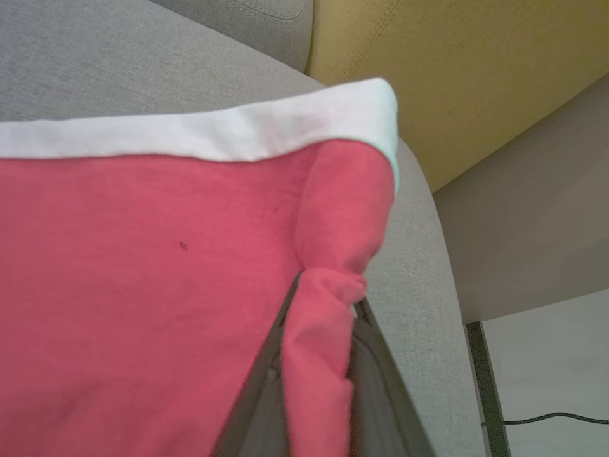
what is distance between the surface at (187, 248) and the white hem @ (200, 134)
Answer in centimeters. About 7.7 centimeters, straight-line.
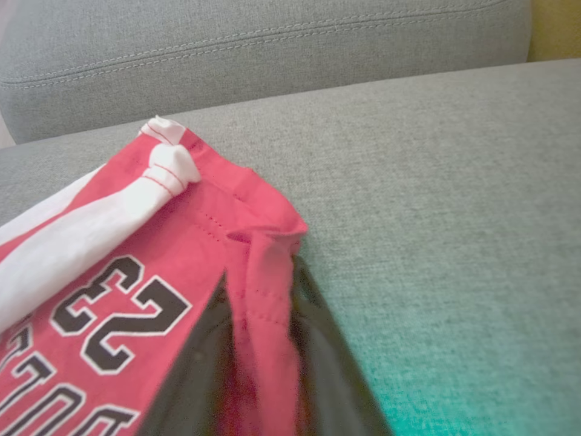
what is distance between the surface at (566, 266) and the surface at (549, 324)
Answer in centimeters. About 2.1 centimeters, straight-line.
